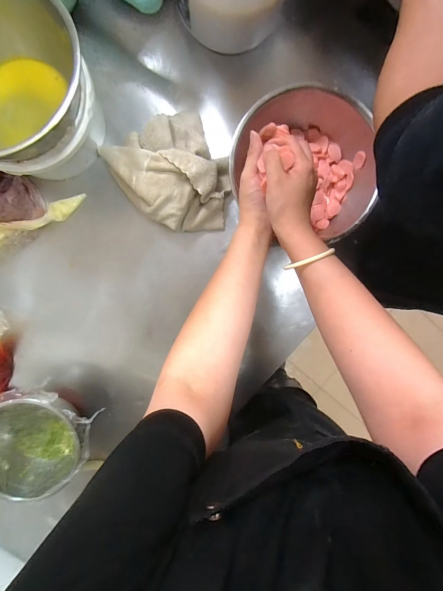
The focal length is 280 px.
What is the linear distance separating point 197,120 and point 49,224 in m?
0.319

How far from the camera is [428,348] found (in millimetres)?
1425

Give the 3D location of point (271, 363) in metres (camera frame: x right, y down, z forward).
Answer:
(0.098, 0.132, 0.543)

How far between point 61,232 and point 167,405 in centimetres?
41.1

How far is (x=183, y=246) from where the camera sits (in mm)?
511

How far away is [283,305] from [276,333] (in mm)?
56

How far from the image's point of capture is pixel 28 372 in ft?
1.908

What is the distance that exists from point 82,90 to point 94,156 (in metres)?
0.111

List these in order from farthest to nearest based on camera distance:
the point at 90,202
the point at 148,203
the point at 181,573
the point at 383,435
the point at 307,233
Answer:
the point at 90,202 → the point at 148,203 → the point at 307,233 → the point at 383,435 → the point at 181,573

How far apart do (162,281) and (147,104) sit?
0.309 metres

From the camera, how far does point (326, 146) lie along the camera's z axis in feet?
1.548

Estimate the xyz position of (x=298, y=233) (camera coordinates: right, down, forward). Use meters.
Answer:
(0.090, -0.072, 0.326)

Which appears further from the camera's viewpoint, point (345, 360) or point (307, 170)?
point (307, 170)

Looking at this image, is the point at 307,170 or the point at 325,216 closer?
the point at 307,170

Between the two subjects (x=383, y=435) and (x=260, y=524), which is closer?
(x=260, y=524)

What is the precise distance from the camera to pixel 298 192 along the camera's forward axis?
1.066 ft

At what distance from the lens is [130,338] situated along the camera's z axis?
55.2 cm

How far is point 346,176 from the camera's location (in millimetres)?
471

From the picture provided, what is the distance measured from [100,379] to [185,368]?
1.289ft

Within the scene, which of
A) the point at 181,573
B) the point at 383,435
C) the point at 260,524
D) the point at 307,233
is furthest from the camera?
the point at 307,233

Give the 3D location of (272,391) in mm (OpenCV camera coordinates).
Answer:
(123, 230, 669)

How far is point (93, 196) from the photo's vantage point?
0.505 metres

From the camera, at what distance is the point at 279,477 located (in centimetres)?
20.4
